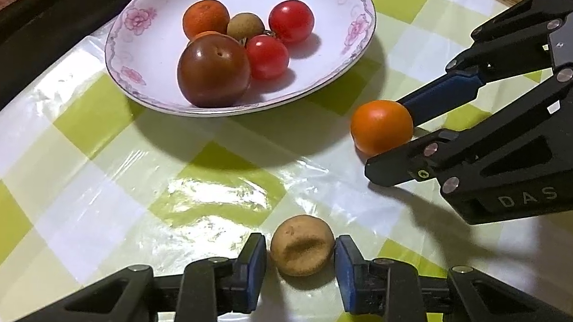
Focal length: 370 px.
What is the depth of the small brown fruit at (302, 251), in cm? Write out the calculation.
Real size ≈ 2.7 cm
Edge pixels: (302, 214), (302, 277)
Apparent size = 277 − 214 = 63 px
Depth = focal length × real size / apparent size = 370 × 2.7 / 63 = 15.9 cm
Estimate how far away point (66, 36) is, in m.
0.247
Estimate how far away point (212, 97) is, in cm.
18.2
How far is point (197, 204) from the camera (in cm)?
18.4
